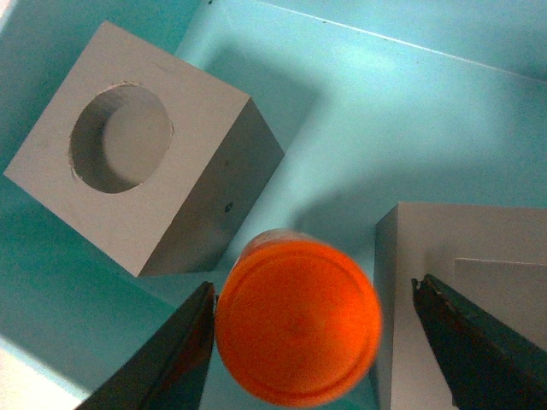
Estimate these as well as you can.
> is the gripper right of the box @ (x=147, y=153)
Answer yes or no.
Yes.
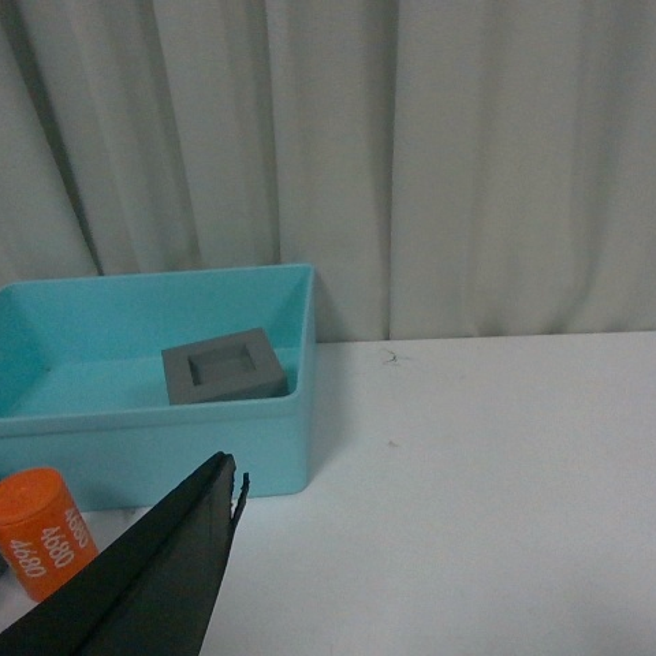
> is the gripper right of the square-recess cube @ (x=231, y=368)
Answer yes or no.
Yes.
